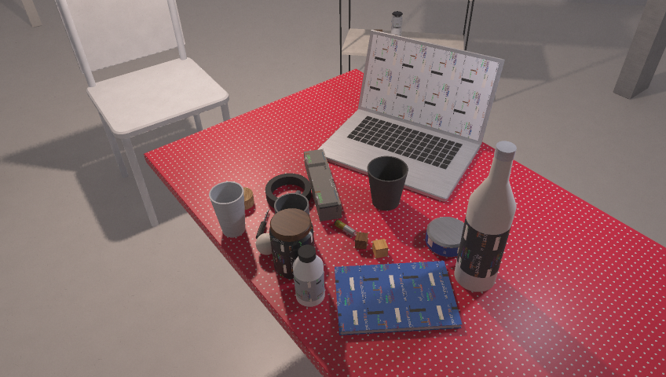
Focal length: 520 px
the cup at (231, 210) observed depth - 39.8 in
camera depth of the box at (322, 185) - 44.3 in
the cube at (380, 248) depth estimate - 39.6 in
depth of pixel (16, 246) - 79.8 in
the box at (322, 185) → the cup at (231, 210) length - 8.4 in
